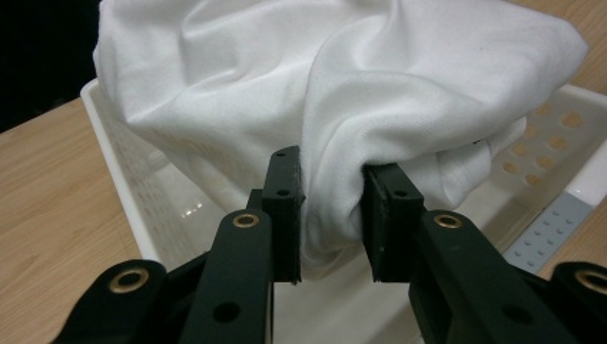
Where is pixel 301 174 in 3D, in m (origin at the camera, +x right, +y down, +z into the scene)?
(-0.001, 0.001, 0.094)

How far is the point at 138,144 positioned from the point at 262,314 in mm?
290

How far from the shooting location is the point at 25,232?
0.253m

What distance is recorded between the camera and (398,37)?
10.6cm

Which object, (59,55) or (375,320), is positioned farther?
(59,55)

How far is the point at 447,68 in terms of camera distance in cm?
10.0

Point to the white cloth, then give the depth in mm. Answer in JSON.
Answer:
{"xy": [337, 108], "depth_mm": 94}

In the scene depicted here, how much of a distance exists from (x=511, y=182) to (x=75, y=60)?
199.9 centimetres

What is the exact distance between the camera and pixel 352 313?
0.180 meters

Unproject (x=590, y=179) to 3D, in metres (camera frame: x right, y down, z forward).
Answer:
(0.113, 0.003, 0.122)

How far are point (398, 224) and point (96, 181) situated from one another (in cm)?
29.7

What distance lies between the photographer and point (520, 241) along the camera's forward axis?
0.364ft

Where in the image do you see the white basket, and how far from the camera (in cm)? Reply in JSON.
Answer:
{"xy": [143, 208], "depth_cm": 16.5}

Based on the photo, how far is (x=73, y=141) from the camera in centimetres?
32.9

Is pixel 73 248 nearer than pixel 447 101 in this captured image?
No

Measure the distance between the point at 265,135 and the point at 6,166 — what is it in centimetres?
35.3

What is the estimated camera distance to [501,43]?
100 mm

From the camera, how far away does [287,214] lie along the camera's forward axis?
78 mm

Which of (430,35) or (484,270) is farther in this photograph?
(430,35)
